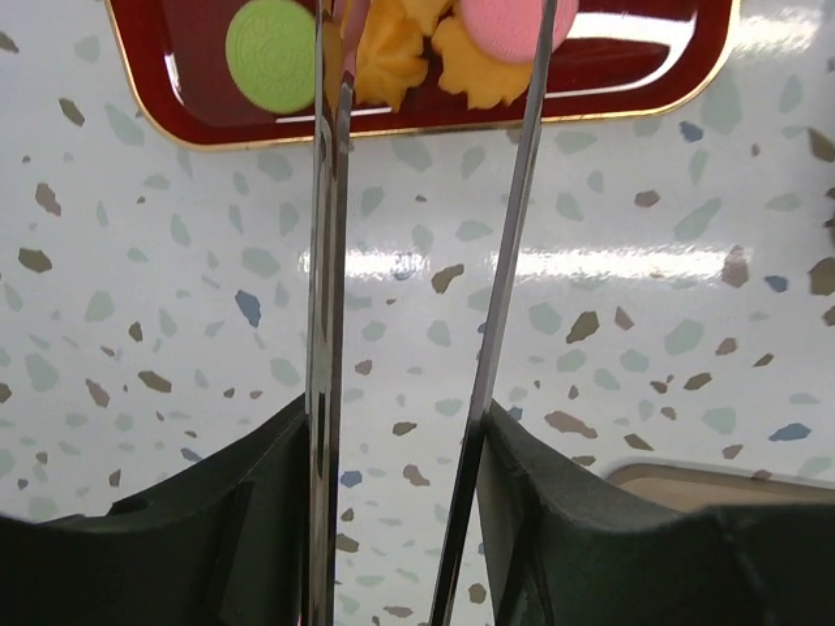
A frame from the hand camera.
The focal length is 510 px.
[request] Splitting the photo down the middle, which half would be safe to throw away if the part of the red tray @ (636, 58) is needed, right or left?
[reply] Left
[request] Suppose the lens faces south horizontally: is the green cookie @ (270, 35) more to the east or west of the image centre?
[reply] East
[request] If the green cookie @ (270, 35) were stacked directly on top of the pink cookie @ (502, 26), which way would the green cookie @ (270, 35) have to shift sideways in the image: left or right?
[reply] Right
